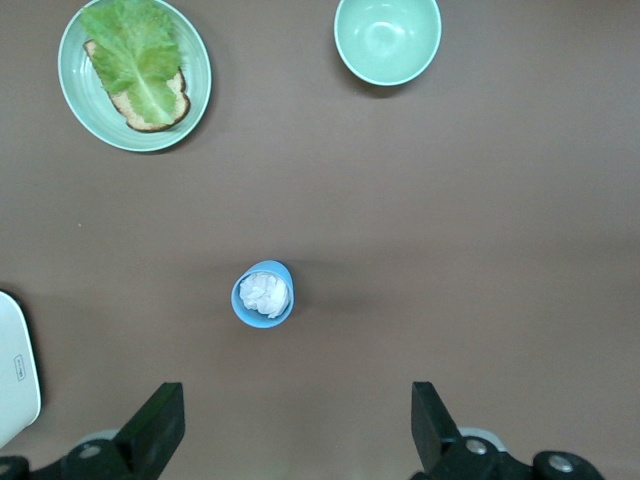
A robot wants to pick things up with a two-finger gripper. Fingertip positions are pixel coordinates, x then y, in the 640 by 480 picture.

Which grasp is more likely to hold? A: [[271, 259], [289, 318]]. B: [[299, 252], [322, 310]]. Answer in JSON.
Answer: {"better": "A", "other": "misses"}

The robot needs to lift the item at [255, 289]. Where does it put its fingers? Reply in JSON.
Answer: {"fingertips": [[235, 278], [296, 300]]}

